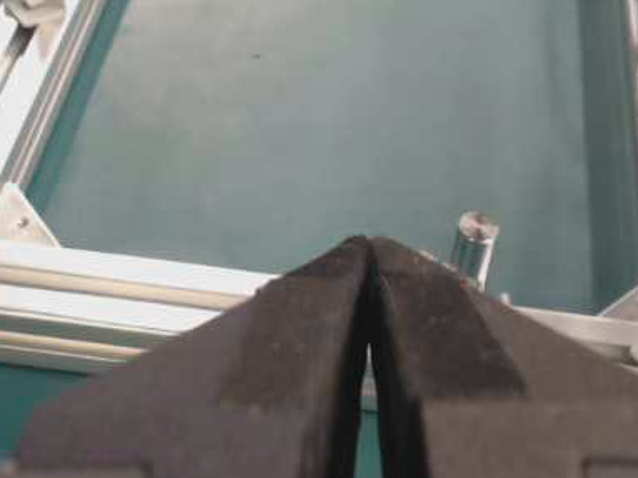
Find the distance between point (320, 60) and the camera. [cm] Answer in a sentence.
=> The camera depth at point (320, 60) is 47.4 centimetres.
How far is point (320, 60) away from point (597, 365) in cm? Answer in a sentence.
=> The vector from point (320, 60) to point (597, 365) has a length of 39.3 centimetres.
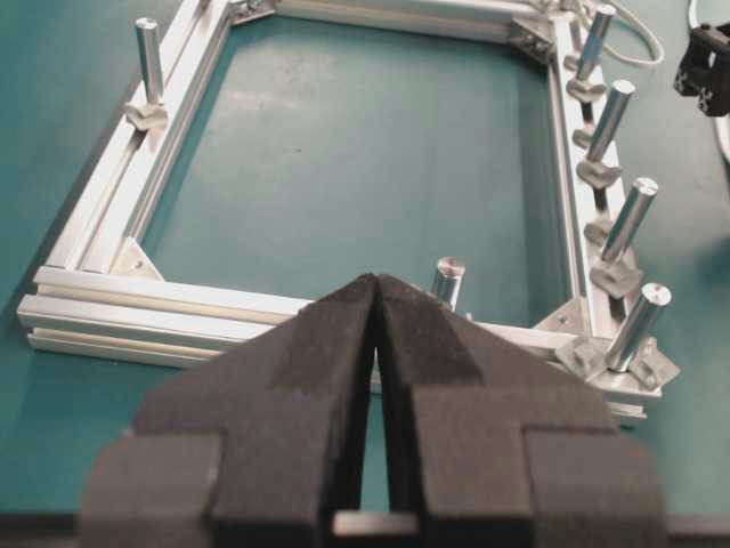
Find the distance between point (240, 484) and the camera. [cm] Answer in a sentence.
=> The camera depth at point (240, 484) is 6.9 centimetres.
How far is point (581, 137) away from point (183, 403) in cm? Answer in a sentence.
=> The vector from point (581, 137) to point (183, 403) has a length of 41.4 centimetres.
